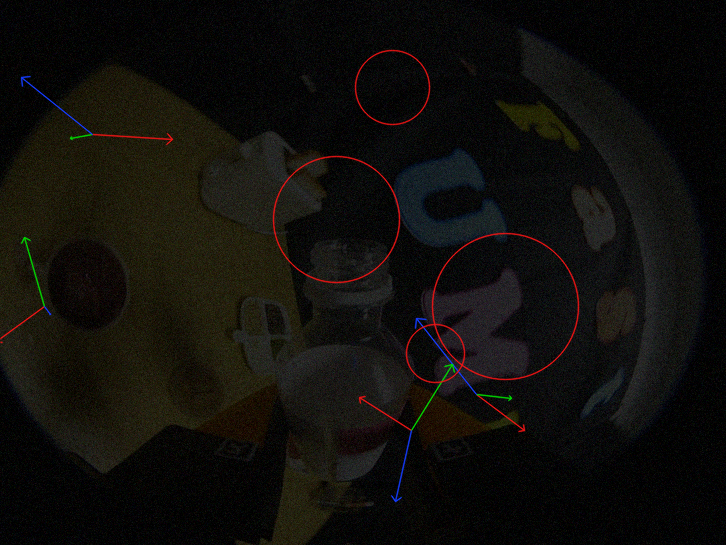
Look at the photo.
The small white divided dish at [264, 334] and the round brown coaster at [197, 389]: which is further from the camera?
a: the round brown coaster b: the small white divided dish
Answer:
b
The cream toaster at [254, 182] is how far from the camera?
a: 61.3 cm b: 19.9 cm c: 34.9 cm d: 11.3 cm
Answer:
c
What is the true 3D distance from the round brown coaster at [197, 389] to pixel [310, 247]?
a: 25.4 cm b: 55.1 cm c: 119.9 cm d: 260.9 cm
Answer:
b
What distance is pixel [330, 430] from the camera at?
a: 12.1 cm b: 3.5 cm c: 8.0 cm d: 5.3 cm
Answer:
c
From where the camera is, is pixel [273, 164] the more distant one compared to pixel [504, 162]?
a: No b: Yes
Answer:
a
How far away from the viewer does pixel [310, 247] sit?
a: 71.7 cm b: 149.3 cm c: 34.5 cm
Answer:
a
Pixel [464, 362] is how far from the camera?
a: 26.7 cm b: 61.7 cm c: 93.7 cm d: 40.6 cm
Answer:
b
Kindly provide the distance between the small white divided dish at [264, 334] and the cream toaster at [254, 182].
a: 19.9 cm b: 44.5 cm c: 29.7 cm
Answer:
c
